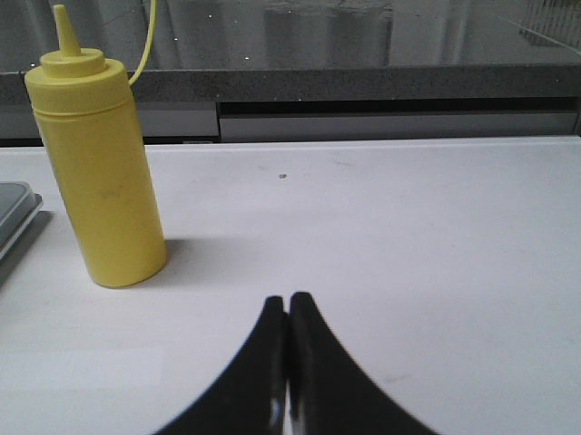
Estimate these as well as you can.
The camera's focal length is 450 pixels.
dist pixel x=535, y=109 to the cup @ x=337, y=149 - Cup not found
depth order pixel x=41, y=109 vs pixel x=241, y=361 - farther - Pixel x=41, y=109
pixel x=260, y=189 to the bottle @ x=101, y=181 dist - 204 millimeters
